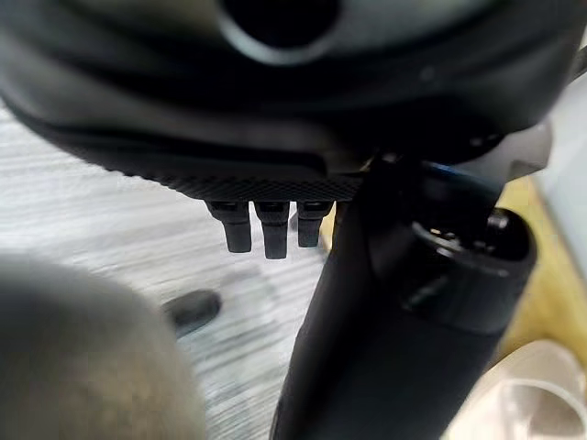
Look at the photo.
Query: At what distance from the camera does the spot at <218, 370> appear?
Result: Its depth is about 0.527m.
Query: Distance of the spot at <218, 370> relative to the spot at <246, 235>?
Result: Straight line: 0.478m.
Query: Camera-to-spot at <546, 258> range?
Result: About 0.424m from the camera.
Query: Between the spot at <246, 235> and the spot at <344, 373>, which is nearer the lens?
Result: The spot at <344, 373> is closer to the camera.
